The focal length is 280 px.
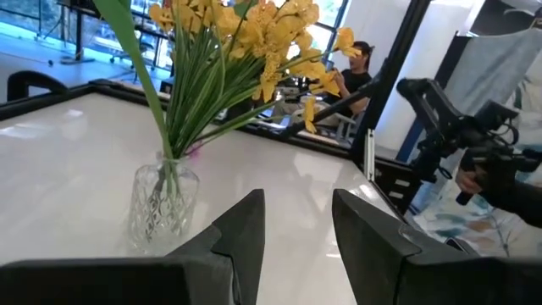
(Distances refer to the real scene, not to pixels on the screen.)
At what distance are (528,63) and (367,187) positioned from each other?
8.028 ft

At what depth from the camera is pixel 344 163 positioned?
785 millimetres

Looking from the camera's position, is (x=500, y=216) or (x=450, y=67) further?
(x=450, y=67)

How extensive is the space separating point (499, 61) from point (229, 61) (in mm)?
3050

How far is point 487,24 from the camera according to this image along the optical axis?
2.961 metres

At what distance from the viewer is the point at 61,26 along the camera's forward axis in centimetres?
354.6

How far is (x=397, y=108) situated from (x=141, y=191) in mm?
3796

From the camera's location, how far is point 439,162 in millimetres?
832

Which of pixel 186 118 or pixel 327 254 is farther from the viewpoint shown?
pixel 327 254

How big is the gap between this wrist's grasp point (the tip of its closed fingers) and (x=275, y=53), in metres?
0.161

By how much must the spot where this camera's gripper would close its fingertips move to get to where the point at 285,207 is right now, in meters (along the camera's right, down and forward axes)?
(0.011, 0.068, 0.348)

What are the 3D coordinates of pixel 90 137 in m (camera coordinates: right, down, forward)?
(-0.321, -0.032, 0.477)

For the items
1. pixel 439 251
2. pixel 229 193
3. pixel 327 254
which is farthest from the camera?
pixel 229 193

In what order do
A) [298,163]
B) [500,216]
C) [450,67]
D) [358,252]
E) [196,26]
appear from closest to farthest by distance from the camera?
1. [358,252]
2. [196,26]
3. [298,163]
4. [500,216]
5. [450,67]

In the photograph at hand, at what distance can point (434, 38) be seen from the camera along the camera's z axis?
3246mm

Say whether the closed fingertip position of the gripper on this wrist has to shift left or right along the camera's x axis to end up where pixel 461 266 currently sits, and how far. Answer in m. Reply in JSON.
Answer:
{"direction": "right", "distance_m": 0.019}

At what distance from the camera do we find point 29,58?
10.078ft

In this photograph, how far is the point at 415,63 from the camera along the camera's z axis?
3.385 metres

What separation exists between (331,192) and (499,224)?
7.077 ft

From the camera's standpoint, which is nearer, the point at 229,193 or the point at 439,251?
the point at 439,251

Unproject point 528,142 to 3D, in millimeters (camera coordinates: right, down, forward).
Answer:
(1871, -95, 1992)

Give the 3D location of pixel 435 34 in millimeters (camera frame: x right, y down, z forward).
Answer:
(1933, -1444, 3230)

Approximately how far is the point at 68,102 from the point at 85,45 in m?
3.951

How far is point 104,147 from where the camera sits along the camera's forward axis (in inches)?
18.19

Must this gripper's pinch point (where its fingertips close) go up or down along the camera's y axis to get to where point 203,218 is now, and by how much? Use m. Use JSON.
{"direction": "down", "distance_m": 0.065}

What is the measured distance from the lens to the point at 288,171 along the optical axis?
602mm

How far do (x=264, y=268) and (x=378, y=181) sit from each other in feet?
2.043
